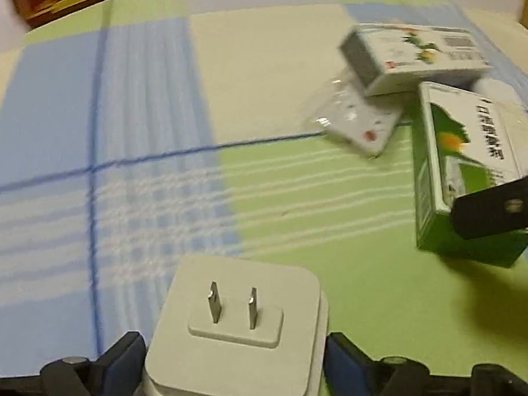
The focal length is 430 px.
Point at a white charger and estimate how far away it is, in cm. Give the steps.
Position in the image: (234, 355)
Edges: (154, 334), (322, 358)
Apparent size = sqrt((322 - 154)^2 + (358 - 334)^2) = 170 px
Real size ≈ 5.7 cm
Distance from the camera = focal length * real size / apparent size = 430 * 5.7 / 170 = 14.4 cm
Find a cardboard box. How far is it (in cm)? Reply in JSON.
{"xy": [388, 56], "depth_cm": 22.3}
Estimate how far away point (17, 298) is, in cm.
18.4
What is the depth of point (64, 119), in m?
0.26
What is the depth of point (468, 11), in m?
0.37
